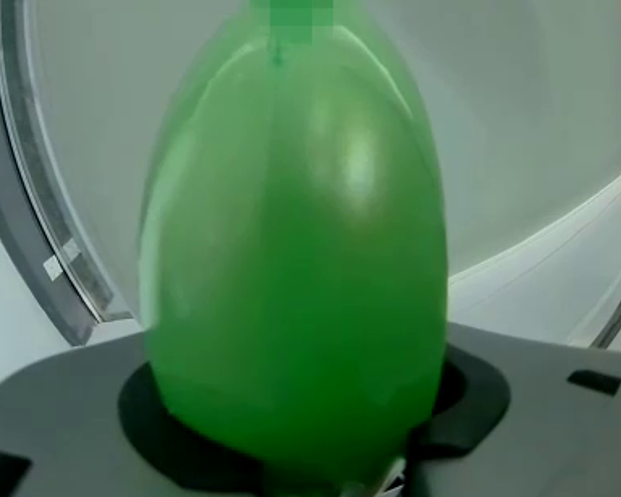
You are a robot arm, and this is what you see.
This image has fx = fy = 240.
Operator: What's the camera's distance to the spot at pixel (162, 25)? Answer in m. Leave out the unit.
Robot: 0.155
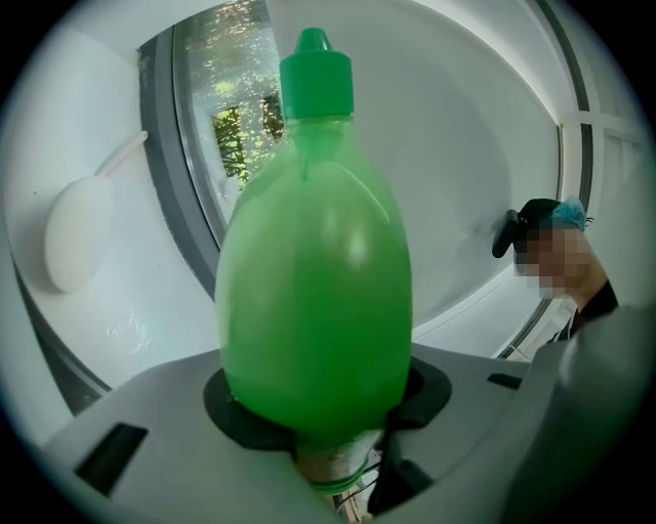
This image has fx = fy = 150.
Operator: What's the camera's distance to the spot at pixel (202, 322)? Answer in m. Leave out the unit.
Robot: 0.324
